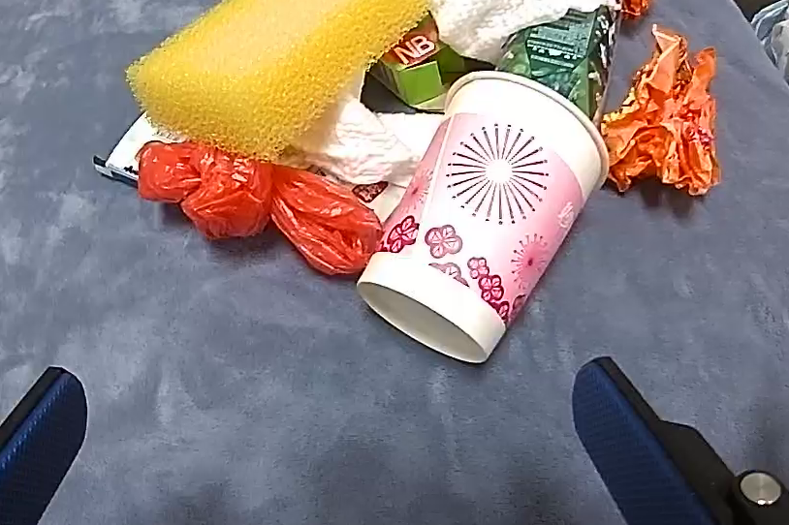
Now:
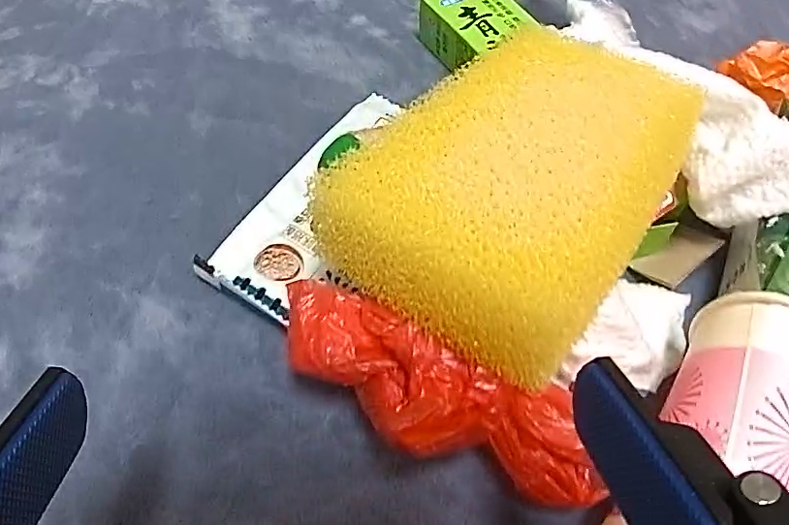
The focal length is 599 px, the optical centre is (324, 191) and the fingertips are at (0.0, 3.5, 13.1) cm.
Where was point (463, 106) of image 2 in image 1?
[228, 8]
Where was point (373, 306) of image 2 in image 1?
[187, 146]
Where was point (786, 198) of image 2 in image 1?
[521, 18]
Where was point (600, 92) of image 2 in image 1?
out of view
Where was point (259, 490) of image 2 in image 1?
[139, 299]
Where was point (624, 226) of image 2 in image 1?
[342, 52]
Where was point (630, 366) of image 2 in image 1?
[388, 161]
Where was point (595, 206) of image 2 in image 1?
[314, 43]
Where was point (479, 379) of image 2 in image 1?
[239, 165]
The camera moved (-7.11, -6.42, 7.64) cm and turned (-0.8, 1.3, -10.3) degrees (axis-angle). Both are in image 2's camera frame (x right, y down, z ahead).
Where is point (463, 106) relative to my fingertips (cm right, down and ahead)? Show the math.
Match in image 1: (228, 8)
Lens distortion: small
With the camera's turn undone = (228, 8) rotated by (0.8, -1.3, 10.3) degrees = (249, -17)
Shift in x = 249 - 463 = -214 px
Pixels from centre = 249 - 324 = -75 px
Depth = (focal length × move right - pixels from centre × move ahead) / shift = (599 × (-7.11) - (-75) × 7.64) / (-214) = (-4258.89 - (-573)) / (-214) = -3685.89 / (-214) = 17.2 cm
Right of the camera = (x - centre x) × depth / focal length = (463 - 324) × 17.2 / 599 = 4.0 cm
Down from the camera = (y - centre y) × depth / focal length = (106 - 191) × 17.2 / 599 = -2.4 cm
Offset = (right, down, depth) - fingertips = (4.0, -2.4, 17.2) - (0.0, 3.5, 13.1) = (4.0, -5.9, 4.1) cm
Would closing now pinch that exact spot? no
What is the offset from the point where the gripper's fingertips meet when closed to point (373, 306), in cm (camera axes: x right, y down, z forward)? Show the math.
Match in image 1: (187, 146)
Lens distortion: small
With the camera's turn undone = (187, 146) rotated by (0.8, -1.3, 10.3) degrees = (184, 112)
Shift in y = 112 - 306 = -194 px
Pixels from centre = 112 - 191 = -79 px
Depth = (focal length × move down - pixels from centre × move ahead) / shift = (599 × (-6.42) - (-79) × 7.64) / (-194) = (-3845.58 - (-603.56)) / (-194) = -3242.02 / (-194) = 16.7 cm
Right of the camera = (x - centre x) × depth / focal length = (373 - 324) × 16.7 / 599 = 1.4 cm
Down from the camera = (y - centre y) × depth / focal length = (306 - 191) × 16.7 / 599 = 3.2 cm
Offset = (right, down, depth) - fingertips = (1.4, 3.2, 16.7) - (0.0, 3.5, 13.1) = (1.4, -0.3, 3.6) cm
Would closing now pinch that exact spot? no
